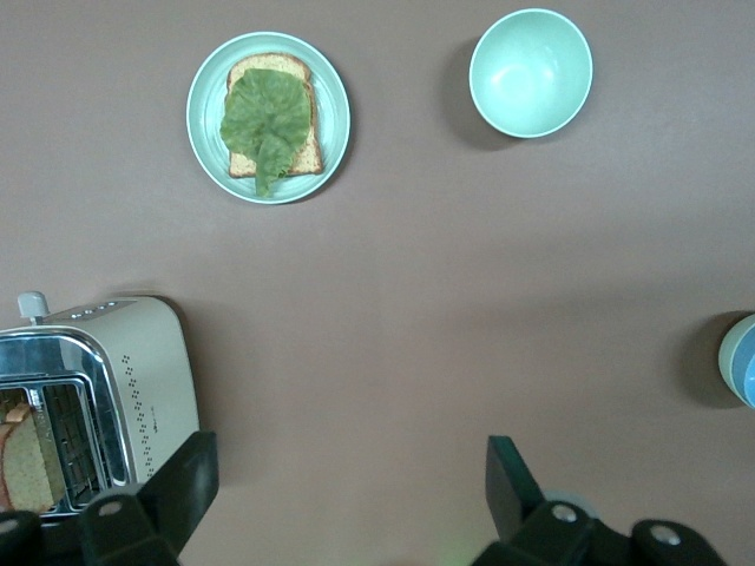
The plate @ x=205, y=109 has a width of 19.8 centimeters.
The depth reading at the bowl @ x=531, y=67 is 54.2 centimeters.
